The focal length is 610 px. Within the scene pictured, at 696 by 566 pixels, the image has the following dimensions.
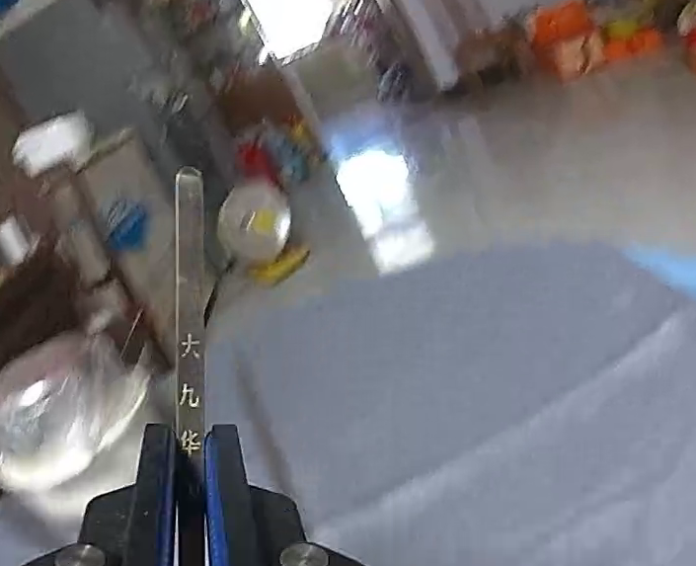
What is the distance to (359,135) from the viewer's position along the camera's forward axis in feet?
15.644

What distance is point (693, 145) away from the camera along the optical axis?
2.218 meters

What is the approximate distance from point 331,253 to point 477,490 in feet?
8.172

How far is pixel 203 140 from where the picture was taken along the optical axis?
355.9 cm

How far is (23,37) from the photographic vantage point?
102.51 inches

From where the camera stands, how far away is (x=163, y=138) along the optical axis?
9.464ft

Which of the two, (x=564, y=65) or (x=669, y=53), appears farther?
(x=564, y=65)

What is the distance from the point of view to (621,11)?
366.7 centimetres

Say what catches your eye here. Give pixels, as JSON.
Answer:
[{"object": "flat steel handle", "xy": [190, 296]}]

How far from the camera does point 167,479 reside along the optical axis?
10.0 centimetres

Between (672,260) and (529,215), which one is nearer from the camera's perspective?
(672,260)

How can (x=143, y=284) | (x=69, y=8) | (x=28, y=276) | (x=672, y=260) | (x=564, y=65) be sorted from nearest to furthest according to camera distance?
(x=672, y=260) < (x=28, y=276) < (x=143, y=284) < (x=69, y=8) < (x=564, y=65)

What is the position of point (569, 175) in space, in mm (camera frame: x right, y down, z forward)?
(997, -456, 2534)

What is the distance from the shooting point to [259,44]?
4.435m

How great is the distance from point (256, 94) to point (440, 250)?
8.761ft

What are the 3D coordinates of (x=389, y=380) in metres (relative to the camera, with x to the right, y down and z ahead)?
(0.041, 0.092, 0.575)

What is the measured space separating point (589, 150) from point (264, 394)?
2.490 meters

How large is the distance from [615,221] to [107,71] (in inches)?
94.07
